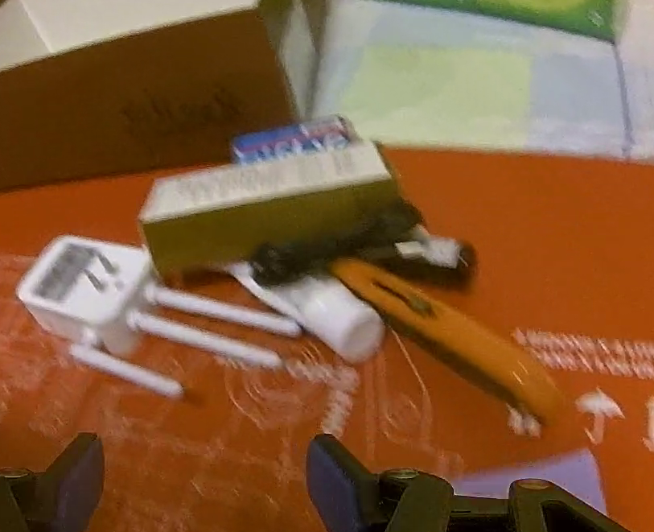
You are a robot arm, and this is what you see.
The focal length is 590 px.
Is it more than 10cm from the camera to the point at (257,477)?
yes

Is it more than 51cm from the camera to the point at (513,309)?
no

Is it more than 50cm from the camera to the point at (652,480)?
no

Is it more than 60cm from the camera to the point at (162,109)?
no

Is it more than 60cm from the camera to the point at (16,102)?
no

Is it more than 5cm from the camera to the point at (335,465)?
yes

